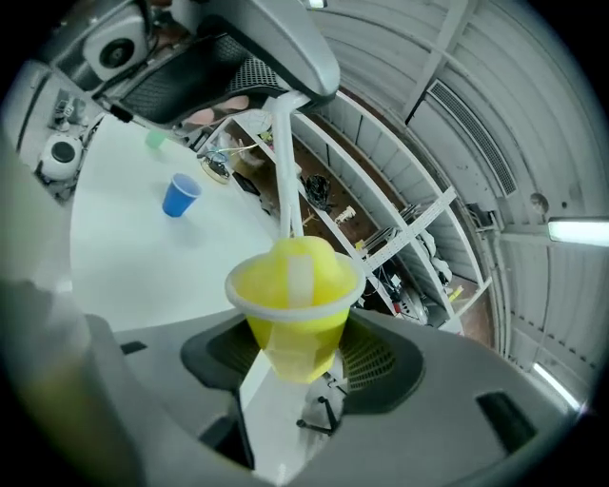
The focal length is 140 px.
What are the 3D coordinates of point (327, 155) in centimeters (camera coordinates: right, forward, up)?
(25.1, 134.9, 86.9)

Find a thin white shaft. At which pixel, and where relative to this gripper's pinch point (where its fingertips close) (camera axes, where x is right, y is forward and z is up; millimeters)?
(283,161), offset (-4, -38, 94)

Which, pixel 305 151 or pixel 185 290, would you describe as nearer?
pixel 185 290

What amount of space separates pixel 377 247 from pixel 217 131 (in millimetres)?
2261

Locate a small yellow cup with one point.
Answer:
(294, 305)

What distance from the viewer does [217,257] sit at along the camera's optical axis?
0.307 metres

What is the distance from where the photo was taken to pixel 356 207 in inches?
63.64

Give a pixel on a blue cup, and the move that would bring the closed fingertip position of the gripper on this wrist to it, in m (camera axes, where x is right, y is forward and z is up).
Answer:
[180,194], offset (-0.230, 0.113, 0.140)

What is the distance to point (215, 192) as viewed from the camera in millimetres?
480

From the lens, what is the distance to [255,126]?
444 mm

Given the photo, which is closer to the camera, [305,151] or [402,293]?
[402,293]

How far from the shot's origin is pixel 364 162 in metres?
1.543

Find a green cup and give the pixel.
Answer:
[154,140]

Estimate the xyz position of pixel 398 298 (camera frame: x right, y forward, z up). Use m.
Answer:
(0.757, 0.982, -0.470)

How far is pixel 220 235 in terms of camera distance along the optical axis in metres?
0.363

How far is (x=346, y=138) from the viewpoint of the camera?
1539 mm

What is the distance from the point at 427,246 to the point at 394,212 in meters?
0.435

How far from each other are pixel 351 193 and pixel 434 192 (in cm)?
87.0

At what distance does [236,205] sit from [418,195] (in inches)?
61.13

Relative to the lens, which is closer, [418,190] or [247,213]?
[247,213]

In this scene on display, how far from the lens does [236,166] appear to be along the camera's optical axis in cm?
131.5
